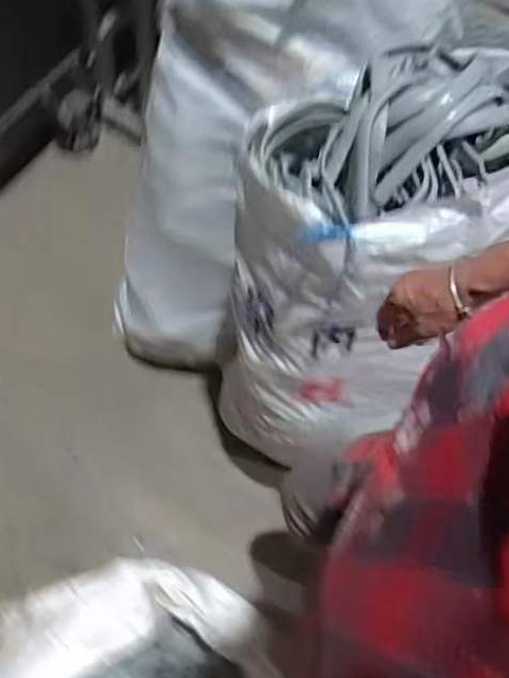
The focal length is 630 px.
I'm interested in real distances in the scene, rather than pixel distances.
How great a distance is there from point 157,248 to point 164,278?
0.201ft

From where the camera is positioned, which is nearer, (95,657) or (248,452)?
(95,657)

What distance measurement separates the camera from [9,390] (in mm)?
1444

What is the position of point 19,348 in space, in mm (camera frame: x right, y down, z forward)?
(-584, 23, 1503)

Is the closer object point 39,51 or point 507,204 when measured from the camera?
point 507,204

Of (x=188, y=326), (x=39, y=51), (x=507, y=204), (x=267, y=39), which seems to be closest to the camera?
(x=507, y=204)

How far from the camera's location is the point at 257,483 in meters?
1.37

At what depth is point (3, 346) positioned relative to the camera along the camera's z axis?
4.863 feet

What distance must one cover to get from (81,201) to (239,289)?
974mm

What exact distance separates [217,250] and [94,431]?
22.25 inches

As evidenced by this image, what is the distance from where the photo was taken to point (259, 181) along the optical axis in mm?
803

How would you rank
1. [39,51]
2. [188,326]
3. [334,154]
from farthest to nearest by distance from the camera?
[39,51], [188,326], [334,154]

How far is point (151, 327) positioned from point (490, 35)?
3.259 ft

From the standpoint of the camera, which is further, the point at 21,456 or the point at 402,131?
the point at 21,456

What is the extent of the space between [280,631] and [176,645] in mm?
225

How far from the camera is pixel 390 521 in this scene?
311 millimetres

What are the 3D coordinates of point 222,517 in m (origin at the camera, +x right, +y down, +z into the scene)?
(-0.072, 0.396, 1.343)

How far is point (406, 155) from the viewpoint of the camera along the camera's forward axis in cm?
80.9

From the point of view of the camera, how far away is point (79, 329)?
5.238 ft

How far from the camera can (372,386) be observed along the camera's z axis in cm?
100.1

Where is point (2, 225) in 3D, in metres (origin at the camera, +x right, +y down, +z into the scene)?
(-0.646, -0.284, 1.594)

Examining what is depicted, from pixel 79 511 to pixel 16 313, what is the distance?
0.54 meters

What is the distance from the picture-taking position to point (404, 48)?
952mm
